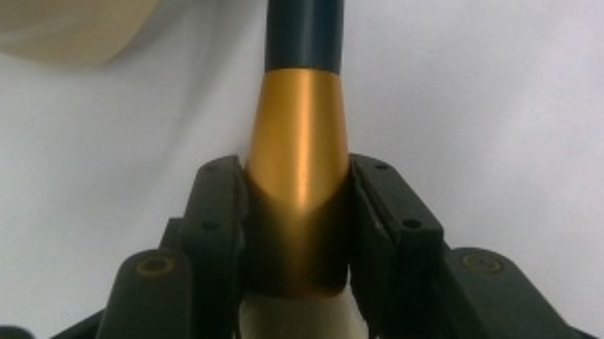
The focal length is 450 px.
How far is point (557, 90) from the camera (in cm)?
12.5
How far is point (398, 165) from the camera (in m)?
0.12
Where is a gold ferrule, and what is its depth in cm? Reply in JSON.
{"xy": [296, 161], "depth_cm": 7.7}
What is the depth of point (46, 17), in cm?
7.3
